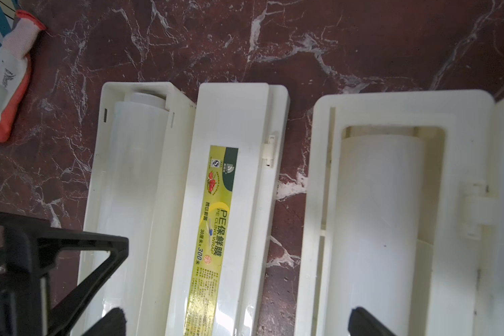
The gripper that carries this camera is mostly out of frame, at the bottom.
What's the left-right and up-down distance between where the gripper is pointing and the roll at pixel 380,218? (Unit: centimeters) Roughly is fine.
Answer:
9 to the right / 1 up
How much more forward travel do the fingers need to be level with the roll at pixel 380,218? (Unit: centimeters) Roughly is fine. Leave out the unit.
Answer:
6
